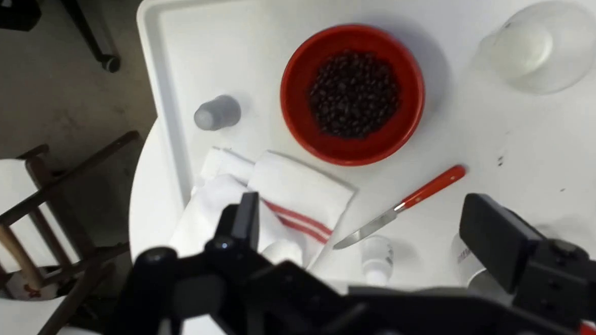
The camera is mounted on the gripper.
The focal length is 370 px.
Pixel column 435, row 324: less than 4 cm from camera? No.
Give the pixel coordinates of a white bottle. column 377, row 257
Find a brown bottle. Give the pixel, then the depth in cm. No brown bottle in this image.
What's the 3D distance pixel column 9, row 304 to pixel column 450, row 201 in cm? Number only. 143.2
Tell me the distance between the camera and the knife. Answer in cm. Number only. 51.0
